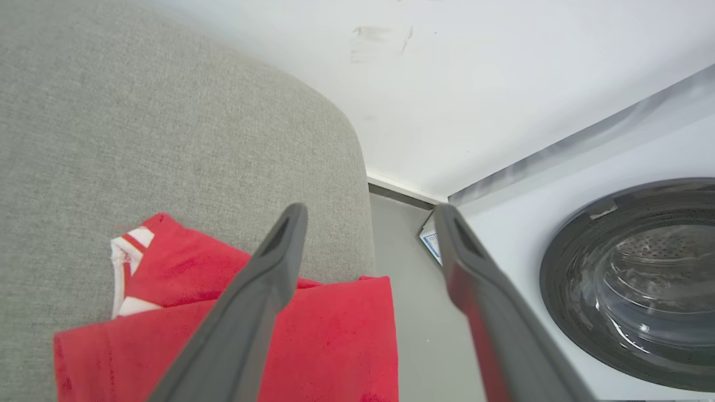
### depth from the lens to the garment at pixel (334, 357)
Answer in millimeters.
Measured from the camera, the garment at pixel (334, 357) is 222 mm away.

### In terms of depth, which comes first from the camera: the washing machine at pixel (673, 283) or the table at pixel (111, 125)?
Checking the washing machine at pixel (673, 283) against the table at pixel (111, 125), the one with less depth is the table.

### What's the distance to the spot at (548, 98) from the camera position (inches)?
Seen from the camera, the spot at (548, 98) lies at a depth of 23.1 in.

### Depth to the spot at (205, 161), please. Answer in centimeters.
Along the camera's viewing axis, the spot at (205, 161) is 23.8 cm out.

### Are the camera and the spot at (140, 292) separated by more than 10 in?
No

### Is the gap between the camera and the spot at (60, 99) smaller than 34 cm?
Yes

